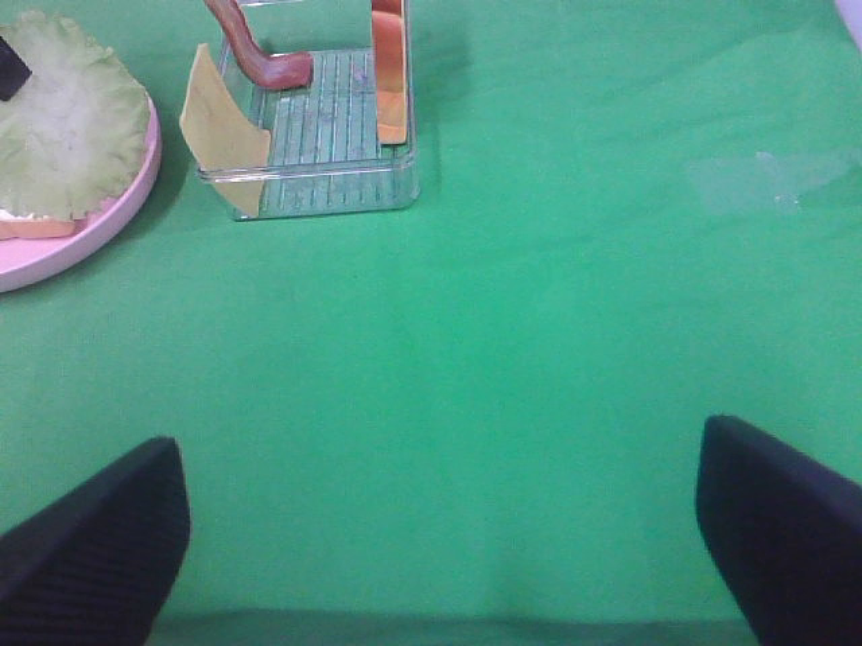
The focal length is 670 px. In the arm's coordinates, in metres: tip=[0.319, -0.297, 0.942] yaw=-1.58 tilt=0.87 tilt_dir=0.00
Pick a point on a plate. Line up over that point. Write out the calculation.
Plate: at (28, 261)
Where the gripper would land: (421, 594)
Offset right in the picture ≈ -0.227 m
Offset up in the picture ≈ 0.178 m
Picture right, in the arm's axes = (cos(yaw), sin(yaw)) = (cos(-1.58), sin(-1.58)) = (-0.009, -1.000)
Picture up, in the arm's axes = (-sin(yaw), cos(yaw)) = (1.000, -0.009)
Move = offset right × picture right + offset up × picture up = -0.227 × (-0.009, -1.000) + 0.178 × (1.000, -0.009) = (0.180, 0.225) m
Goal = tip + move = (0.319, -0.297) + (0.180, 0.225) = (0.499, -0.072) m
Distance to move = √(0.180² + 0.225²) = 0.288 m
Already lined up (within 0.02 m)? 0.288 ≥ 0.02, so no
